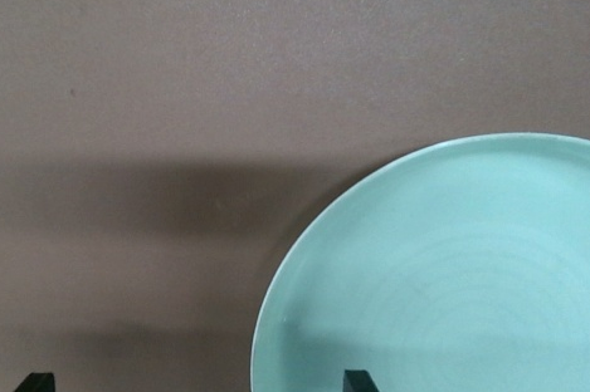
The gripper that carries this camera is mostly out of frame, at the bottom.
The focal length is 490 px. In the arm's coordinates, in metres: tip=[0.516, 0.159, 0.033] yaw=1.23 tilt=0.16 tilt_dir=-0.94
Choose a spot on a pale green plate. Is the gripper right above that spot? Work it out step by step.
Pale green plate: at (462, 277)
Spot straight below the gripper: (214, 326)
Error right in the image ≈ 0.099 m
Error up in the image ≈ 0.022 m
Image right, in the arm's axes = (cos(yaw), sin(yaw)) = (cos(1.23), sin(1.23)) = (0.334, 0.942)
Image up, in the arm's axes = (-sin(yaw), cos(yaw)) = (-0.942, 0.334)
Move = error right * image right + error up * image up = 0.099 * (0.334, 0.942) + 0.022 * (-0.942, 0.334) = (0.012, 0.101) m
New position = tip + move = (0.516, 0.159) + (0.012, 0.101) = (0.528, 0.260) m
Distance to move = sqrt(0.012^2 + 0.101^2) = 0.102 m
Lined up (within 0.02 m)? 0.102 >= 0.02, so no
